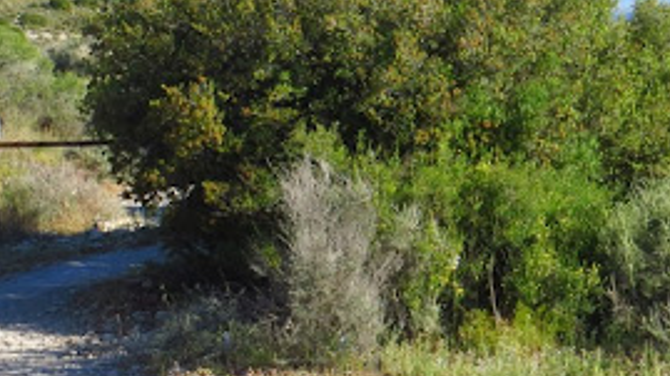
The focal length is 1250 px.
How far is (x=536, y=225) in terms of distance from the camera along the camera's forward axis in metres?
10.9

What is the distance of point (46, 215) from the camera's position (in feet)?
62.2

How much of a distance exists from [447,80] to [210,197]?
2.48 metres

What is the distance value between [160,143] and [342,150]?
7.60ft

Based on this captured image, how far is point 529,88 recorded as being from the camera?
12002 mm

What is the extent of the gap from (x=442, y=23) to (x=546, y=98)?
4.10ft

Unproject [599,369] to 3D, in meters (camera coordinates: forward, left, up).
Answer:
(9.29, -1.98, -1.36)

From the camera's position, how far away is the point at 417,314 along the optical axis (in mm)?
10434

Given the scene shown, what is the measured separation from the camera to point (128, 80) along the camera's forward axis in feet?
41.9

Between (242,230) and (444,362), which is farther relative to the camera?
(242,230)

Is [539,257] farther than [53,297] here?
No

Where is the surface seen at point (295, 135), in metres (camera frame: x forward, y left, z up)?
(11.26, 0.36, 0.47)

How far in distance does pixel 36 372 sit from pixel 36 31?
42659mm

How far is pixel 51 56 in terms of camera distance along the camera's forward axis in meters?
40.4

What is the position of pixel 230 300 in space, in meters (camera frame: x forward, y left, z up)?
(11.00, 0.92, -0.98)

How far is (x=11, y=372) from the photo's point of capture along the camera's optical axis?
401 inches

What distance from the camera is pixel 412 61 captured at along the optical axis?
37.8 feet

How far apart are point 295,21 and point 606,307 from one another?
393 cm

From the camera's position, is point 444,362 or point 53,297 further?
point 53,297

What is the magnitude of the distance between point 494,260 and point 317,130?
197 centimetres

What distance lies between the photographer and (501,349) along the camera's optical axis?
396 inches
